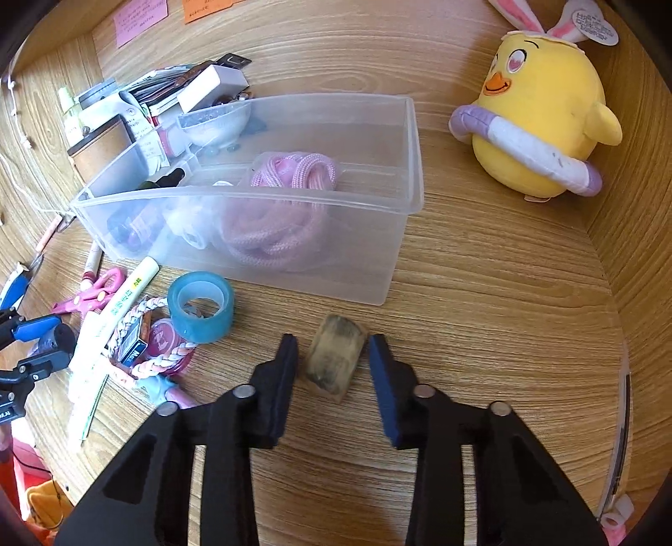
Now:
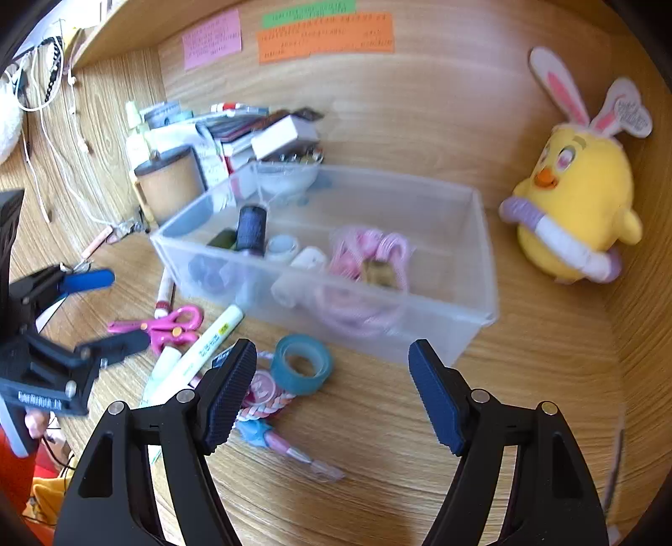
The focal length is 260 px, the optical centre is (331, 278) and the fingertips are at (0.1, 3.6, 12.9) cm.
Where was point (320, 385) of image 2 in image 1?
[226, 329]
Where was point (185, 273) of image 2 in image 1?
[109, 237]
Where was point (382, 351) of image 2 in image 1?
[301, 283]
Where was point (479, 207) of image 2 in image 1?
[412, 109]
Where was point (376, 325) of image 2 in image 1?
[288, 248]
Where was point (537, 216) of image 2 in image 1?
[488, 117]
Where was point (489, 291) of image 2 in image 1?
[413, 175]
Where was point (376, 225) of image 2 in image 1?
[301, 151]
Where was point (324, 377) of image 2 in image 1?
[225, 316]
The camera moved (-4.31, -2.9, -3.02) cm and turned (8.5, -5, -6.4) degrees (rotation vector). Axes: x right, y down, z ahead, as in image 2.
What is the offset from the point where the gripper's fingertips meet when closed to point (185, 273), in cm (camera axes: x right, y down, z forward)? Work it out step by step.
Same point in image 1: (109, 237)
Lens distortion: too large to triangulate
Depth ≈ 20.5 cm
Right of the camera ≈ -12.9 cm
Down from the camera ≈ -0.5 cm
From the fingertips = (right, down, depth) − fingertips = (-12.9, -0.5, 20.5) − (0.1, 3.6, 12.9) = (-13.0, -4.1, 7.6) cm
Between the fingers? no
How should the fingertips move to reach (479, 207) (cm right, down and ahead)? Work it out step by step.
Same point in image 1: (412, 109)
Lens distortion: too large to triangulate
Depth ≈ 18.7 cm
Right of the camera ≈ 12.5 cm
Down from the camera ≈ -6.0 cm
From the fingertips = (right, down, depth) − fingertips = (12.5, -6.0, 18.7) − (0.1, 3.6, 12.9) = (12.4, -9.6, 5.8) cm
Between the fingers? no
